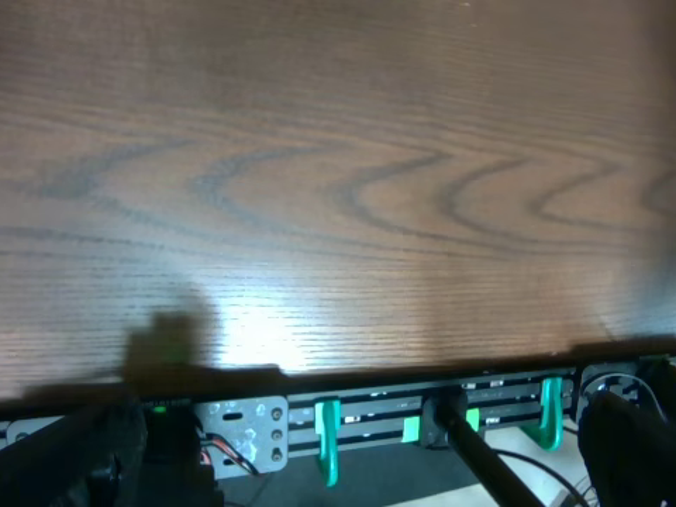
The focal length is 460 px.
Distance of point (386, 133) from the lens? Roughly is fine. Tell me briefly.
That's 388 mm.
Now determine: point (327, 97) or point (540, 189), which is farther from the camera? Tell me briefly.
Point (540, 189) is the more distant one.
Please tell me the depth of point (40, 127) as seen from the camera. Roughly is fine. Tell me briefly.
Roughly 329 mm from the viewpoint.
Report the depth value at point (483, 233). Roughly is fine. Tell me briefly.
It's roughly 427 mm from the lens.
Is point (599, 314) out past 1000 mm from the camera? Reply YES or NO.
NO
